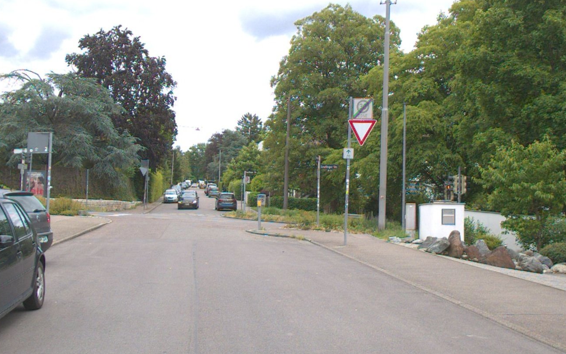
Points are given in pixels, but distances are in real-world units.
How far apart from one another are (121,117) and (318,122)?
2228cm

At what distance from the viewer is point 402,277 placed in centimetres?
1317

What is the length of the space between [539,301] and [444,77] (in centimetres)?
3719

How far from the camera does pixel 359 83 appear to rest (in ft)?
185

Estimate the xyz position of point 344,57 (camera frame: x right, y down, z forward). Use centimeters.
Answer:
(490, -902, 5623)

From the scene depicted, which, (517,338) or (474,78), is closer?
(517,338)

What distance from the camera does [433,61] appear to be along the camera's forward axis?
4919 centimetres

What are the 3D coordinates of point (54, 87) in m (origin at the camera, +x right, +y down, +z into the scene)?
(-17.31, -6.44, 53.23)

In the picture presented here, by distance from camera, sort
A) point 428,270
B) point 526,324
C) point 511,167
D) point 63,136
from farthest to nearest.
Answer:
point 63,136 → point 511,167 → point 428,270 → point 526,324

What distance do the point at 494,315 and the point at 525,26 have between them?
2480 cm

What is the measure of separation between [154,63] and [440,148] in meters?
38.5

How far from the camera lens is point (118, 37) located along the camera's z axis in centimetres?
7360

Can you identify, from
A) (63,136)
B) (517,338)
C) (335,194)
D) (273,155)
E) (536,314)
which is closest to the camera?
(517,338)

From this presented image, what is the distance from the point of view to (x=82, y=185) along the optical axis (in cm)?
5495

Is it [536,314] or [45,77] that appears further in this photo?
[45,77]

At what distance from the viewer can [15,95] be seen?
50687 mm

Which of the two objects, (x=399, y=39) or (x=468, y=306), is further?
(x=399, y=39)

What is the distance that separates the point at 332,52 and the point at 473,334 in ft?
165

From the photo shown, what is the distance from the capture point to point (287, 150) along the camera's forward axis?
56.2 meters

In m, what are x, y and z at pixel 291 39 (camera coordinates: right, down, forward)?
(0.68, -10.75, 58.31)

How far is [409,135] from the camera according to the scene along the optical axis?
43045mm

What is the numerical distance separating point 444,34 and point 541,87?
17.1 meters

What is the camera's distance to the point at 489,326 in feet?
28.0
